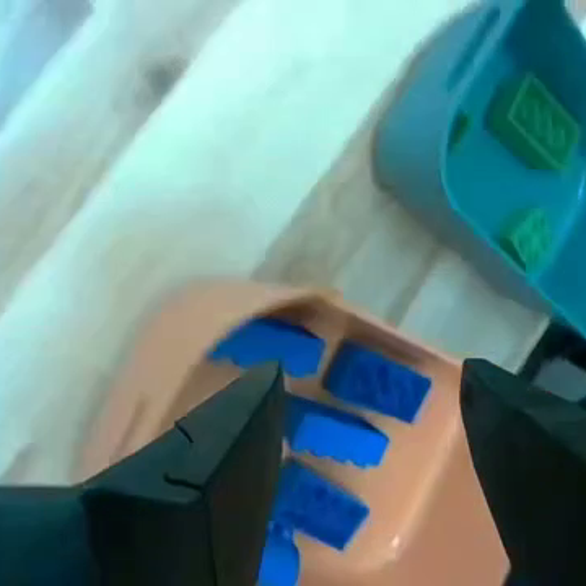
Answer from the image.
* **breadth of the blue block at pixel [370, 381]:** 3.3 centimeters.
* **the teal plastic bin at pixel [518, 160] distance from the blue block at pixel [370, 381]:** 18.0 centimeters.
